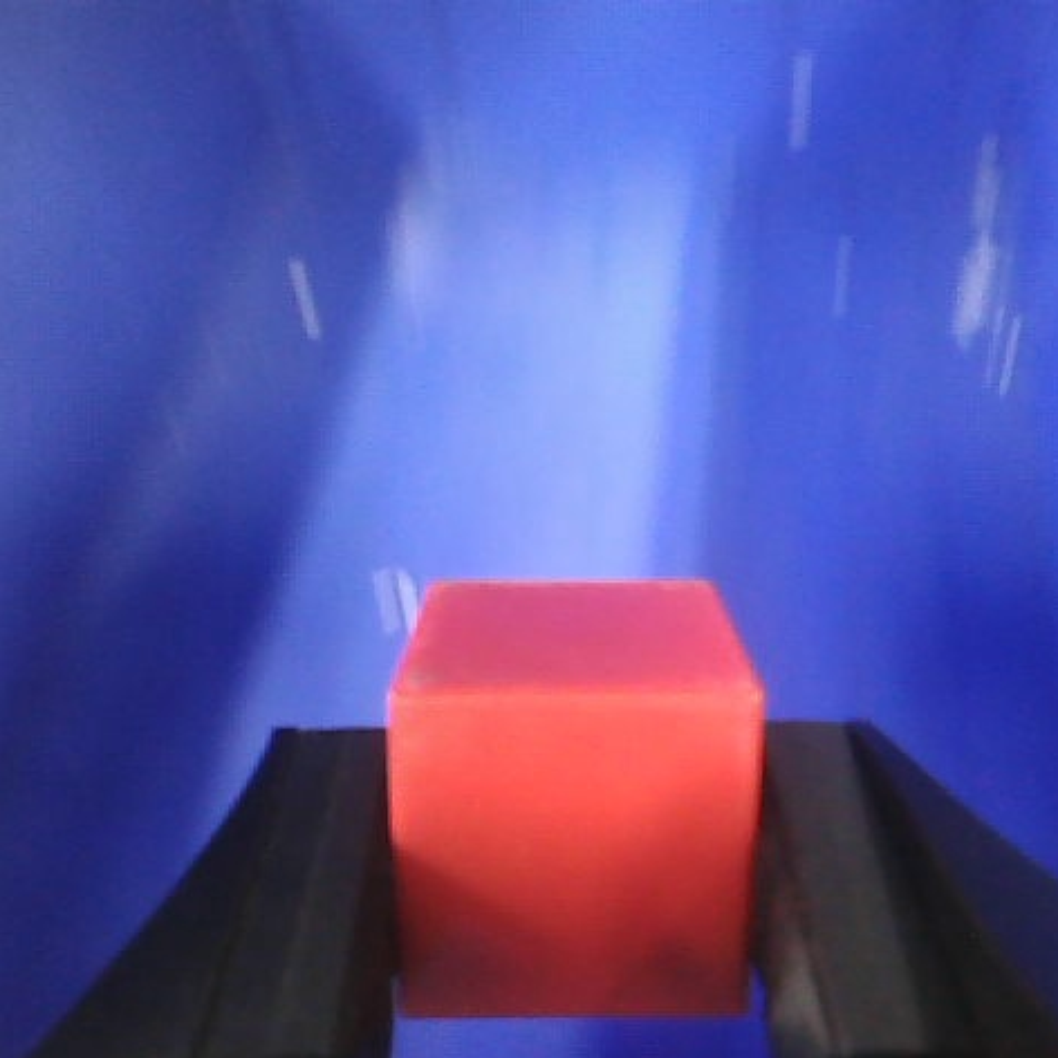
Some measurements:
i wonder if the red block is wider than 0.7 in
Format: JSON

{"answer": true}

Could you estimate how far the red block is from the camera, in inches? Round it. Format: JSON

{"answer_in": 4}

